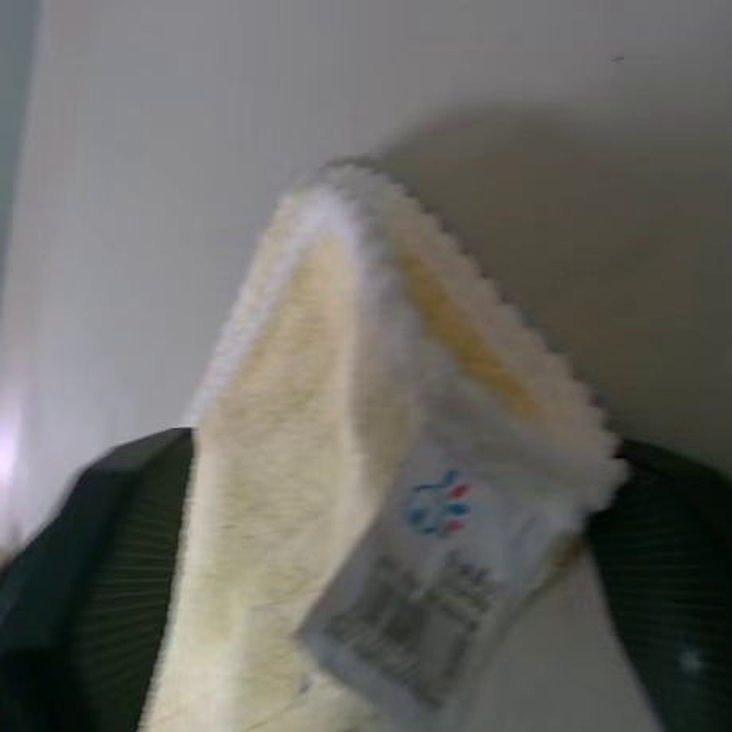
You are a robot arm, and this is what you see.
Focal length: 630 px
The estimated width of the white tag at (408, 619) is 0.021 m.
Taking its longest dimension, the white tag at (408, 619) measures about 0.031 m.
